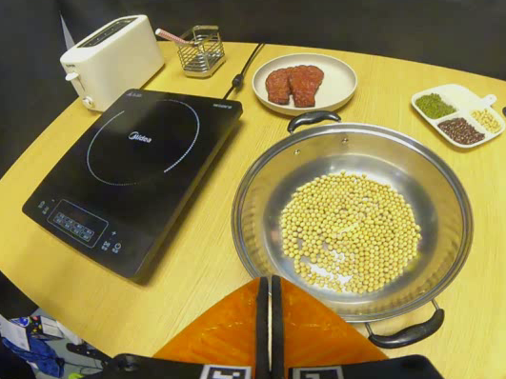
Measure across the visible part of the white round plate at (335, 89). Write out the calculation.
Actual size ≈ 21.4 cm
Opposite edges: (254, 90), (356, 75)
Size in pixels = √((356 − 254)² + (90 − 75)²) = 103 px
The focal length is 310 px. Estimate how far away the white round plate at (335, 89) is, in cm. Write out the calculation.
Distance from the camera = focal length × actual size ÷ size in pixels = 310 × 21.4 ÷ 103 = 64.4 cm
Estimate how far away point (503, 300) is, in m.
0.259
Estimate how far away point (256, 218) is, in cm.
34.8
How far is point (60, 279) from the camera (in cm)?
33.9
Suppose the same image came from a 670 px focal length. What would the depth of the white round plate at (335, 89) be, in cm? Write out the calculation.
Distance from the camera = focal length × actual size ÷ size in pixels = 670 × 21.4 ÷ 103 = 139.2 cm
